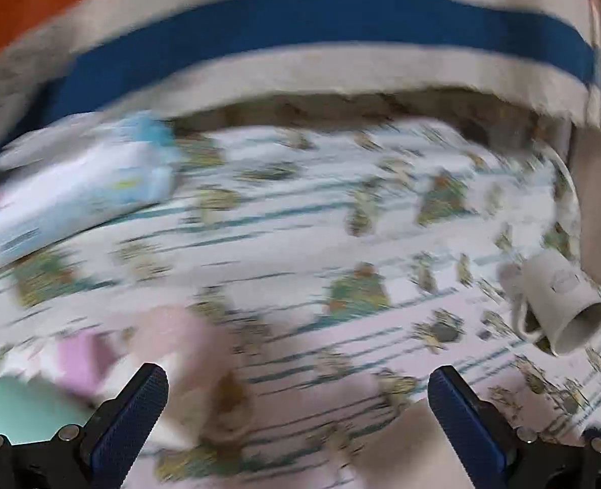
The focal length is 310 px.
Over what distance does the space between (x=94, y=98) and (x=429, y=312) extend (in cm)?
40.1

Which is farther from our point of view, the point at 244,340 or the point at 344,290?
the point at 344,290

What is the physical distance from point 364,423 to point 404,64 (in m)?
0.323

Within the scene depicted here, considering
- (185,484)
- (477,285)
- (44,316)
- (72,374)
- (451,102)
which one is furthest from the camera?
(451,102)

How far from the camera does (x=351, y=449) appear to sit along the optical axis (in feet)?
0.642

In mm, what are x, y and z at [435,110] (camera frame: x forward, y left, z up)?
(416, -206, 211)

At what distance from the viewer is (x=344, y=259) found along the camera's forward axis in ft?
0.983

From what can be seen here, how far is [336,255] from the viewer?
0.294 metres

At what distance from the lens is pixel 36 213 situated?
0.162 meters

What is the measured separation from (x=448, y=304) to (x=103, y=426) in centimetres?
34.6

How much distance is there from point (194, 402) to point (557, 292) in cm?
35.3

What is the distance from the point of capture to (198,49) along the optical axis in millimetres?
227

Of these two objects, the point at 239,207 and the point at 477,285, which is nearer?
the point at 239,207

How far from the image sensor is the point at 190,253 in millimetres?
239

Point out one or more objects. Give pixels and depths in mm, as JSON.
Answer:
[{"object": "pink mug", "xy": [177, 349], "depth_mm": 193}, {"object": "white mug", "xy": [560, 303], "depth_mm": 230}]

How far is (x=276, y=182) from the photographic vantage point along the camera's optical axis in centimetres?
24.2

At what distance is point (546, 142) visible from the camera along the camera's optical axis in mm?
374

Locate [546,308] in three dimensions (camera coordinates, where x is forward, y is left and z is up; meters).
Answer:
(0.250, -0.265, -0.060)
